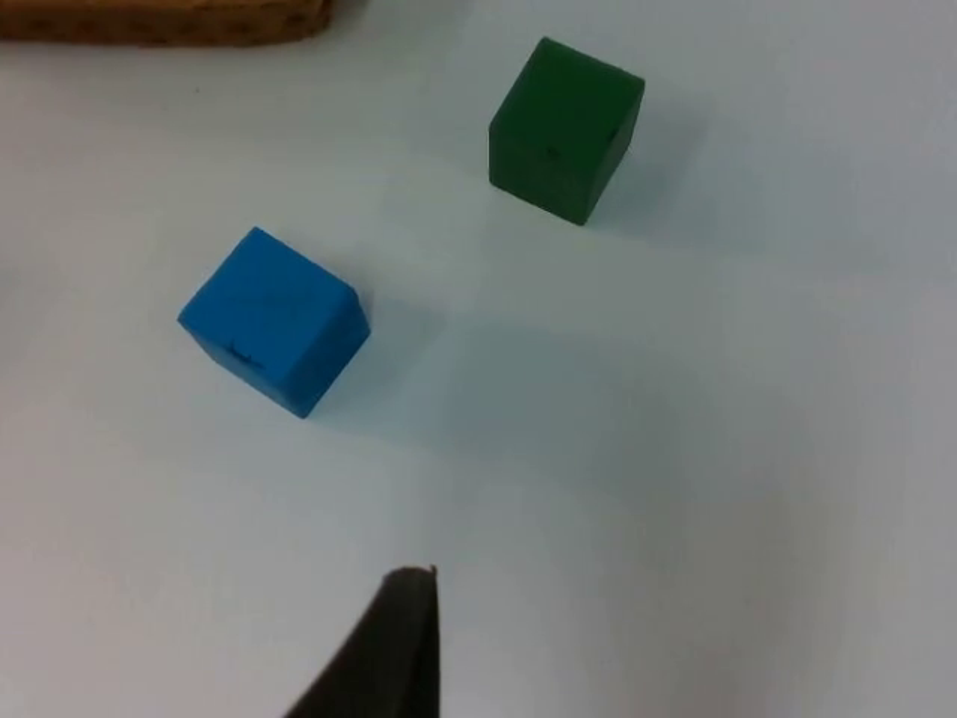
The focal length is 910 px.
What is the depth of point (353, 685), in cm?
8.7
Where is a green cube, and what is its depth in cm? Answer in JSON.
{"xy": [564, 129], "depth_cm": 36.5}
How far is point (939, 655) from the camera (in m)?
0.34
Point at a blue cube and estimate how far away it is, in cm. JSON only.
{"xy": [274, 319], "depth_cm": 34.5}
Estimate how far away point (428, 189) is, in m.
0.41
